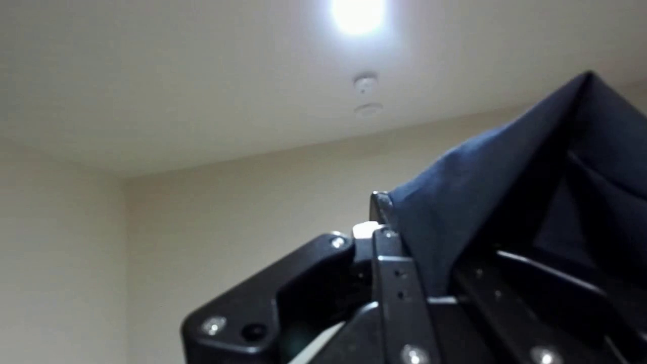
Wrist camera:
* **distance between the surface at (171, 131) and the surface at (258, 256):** 1.01 m.
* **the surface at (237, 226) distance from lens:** 2.67 m.
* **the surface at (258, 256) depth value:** 2.60 m.
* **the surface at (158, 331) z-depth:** 2.55 m.
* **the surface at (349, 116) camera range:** 2.37 m.
